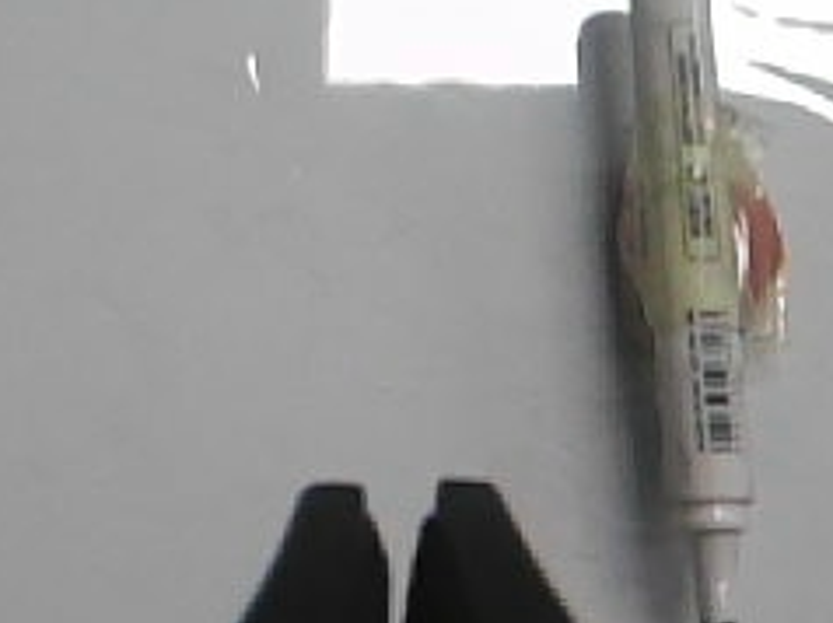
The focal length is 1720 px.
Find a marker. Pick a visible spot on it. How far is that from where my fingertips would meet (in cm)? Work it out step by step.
Where the fingertips would meet: at (396, 606), depth ≈ 11.6 cm
Marker: at (698, 229), depth ≈ 30.4 cm
Ahead = object depth - fingertip depth = 30.4 - 11.6 = 18.8 cm
Right of the fingertips ≈ 5.3 cm
Down from the fingertips ≈ -1.3 cm
Straight-line distance = √(ahead² + right² + down²) = √(18.8² + 5.3² + (-1.3)²) = 19.6 cm
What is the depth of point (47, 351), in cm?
30.6
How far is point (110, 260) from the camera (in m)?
0.314
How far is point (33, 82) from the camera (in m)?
0.326
